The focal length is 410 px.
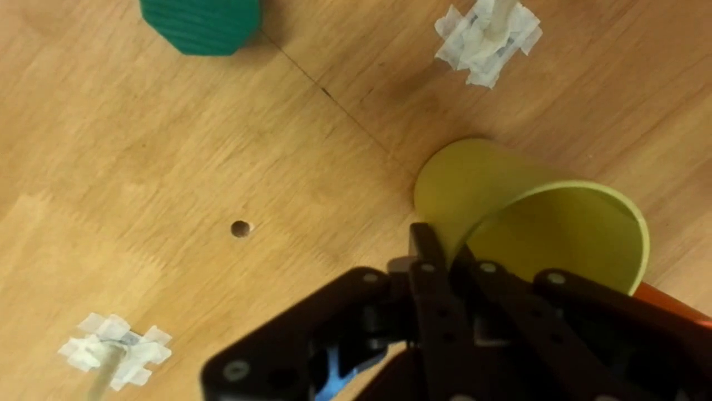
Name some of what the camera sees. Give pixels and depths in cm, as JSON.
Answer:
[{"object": "yellow cup", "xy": [473, 178], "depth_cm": 16.4}]

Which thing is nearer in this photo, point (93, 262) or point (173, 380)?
point (93, 262)

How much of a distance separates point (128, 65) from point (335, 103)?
88 mm

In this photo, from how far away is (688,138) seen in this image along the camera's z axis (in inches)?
9.36

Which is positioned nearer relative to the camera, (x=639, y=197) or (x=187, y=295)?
(x=187, y=295)

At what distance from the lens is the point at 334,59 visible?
18.4 centimetres

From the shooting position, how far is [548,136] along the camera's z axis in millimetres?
220

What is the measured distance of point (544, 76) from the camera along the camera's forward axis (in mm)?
206

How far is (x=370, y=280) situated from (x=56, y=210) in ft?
0.522

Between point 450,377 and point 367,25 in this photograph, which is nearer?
point 450,377

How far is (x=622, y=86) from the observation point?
217mm

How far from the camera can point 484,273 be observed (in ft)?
0.412

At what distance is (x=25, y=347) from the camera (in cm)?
21.3

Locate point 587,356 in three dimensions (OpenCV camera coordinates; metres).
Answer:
(0.046, 0.031, 0.081)

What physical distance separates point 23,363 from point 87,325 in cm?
4.1

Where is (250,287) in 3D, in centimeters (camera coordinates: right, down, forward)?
(-5.9, 4.7, 22.4)

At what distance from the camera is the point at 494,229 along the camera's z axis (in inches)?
8.78

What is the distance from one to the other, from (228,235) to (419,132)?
0.110 m
